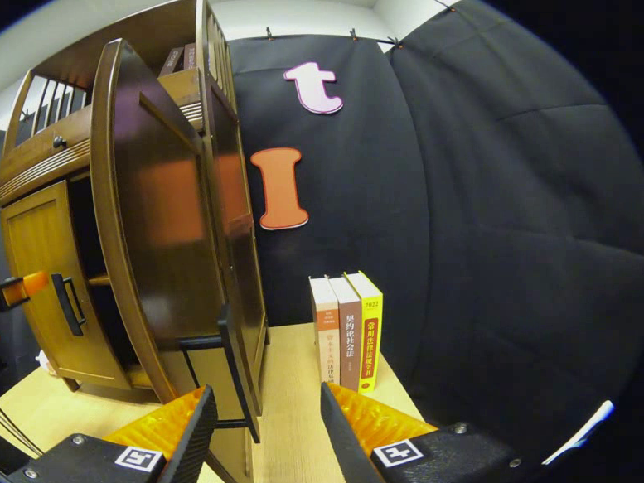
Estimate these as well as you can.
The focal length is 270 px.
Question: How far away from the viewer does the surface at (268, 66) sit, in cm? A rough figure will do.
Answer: Approximately 81 cm.

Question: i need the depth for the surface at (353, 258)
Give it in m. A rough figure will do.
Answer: Approximately 0.97 m.

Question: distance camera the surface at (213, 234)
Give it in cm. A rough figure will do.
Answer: Approximately 36 cm.

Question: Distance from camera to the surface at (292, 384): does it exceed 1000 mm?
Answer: No.

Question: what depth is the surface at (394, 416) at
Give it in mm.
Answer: Approximately 90 mm.

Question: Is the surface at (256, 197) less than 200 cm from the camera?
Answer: Yes.

